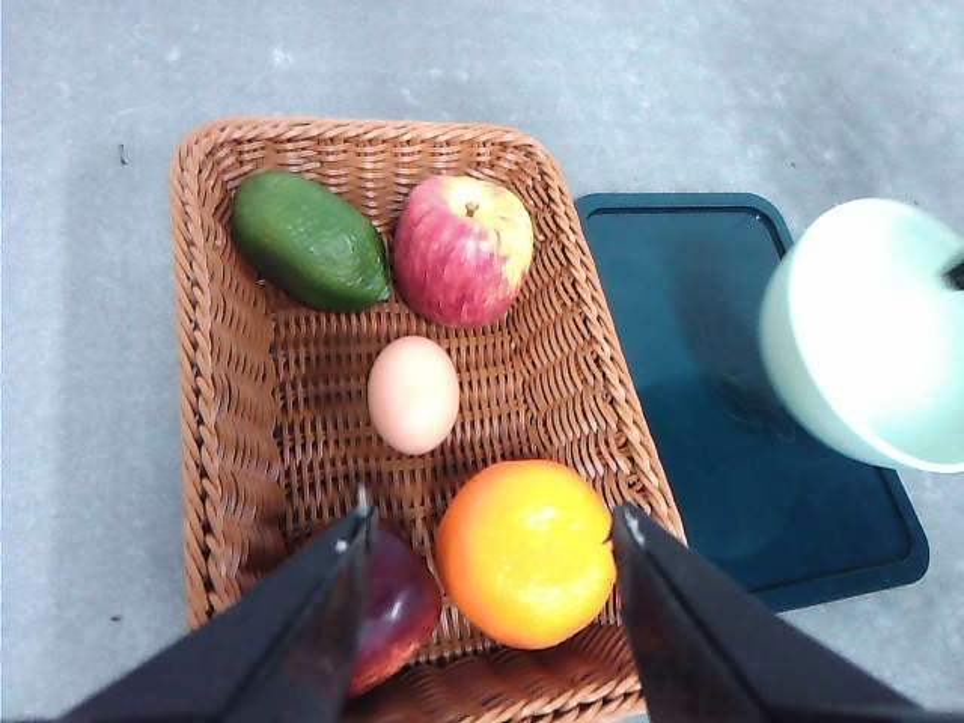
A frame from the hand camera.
Prompt: If a crop box centered on the red-yellow apple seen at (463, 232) were slid until it was centered on the green avocado, would it slide right or left?
Response: Left.

Prompt: If the photo were rotated 180 degrees, would the green avocado be to the right or left of the orange seen at (527, 568)?
Response: Right.

Prompt: If you rotated this photo by 180 degrees, would the egg seen at (413, 383) be the higher of the two, compared with the green avocado?
Response: Yes.

